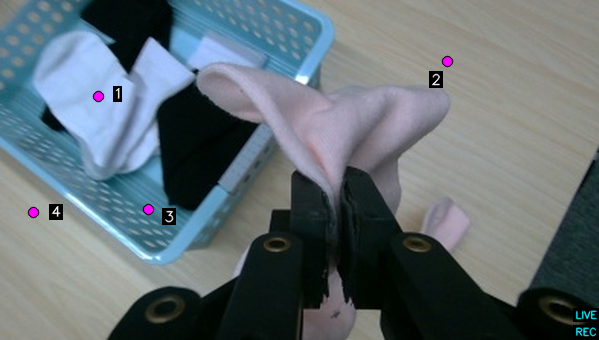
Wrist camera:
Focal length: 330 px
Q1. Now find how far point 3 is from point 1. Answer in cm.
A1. 12.0 cm

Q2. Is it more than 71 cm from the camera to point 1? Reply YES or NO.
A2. NO

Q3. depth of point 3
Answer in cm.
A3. 29.8 cm

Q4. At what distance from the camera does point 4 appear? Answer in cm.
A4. 31.2 cm

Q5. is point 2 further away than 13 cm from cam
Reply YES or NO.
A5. YES

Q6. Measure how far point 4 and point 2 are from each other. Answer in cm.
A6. 42.0 cm

